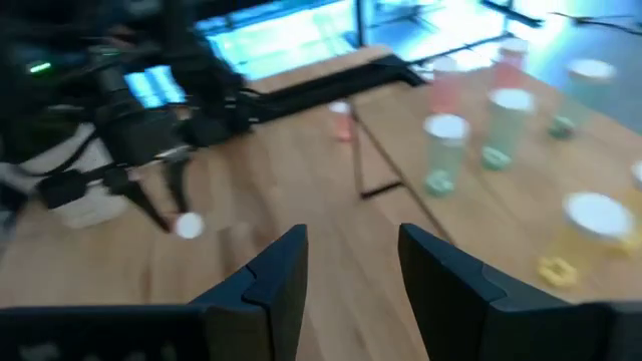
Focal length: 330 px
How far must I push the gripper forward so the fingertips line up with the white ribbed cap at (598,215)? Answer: 0.046 meters
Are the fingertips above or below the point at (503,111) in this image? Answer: below
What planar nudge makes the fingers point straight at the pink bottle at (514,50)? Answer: 0.153 meters to the right; 0.063 meters up
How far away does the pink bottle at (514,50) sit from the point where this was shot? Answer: 0.282 meters
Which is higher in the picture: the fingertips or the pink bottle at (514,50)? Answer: the pink bottle at (514,50)
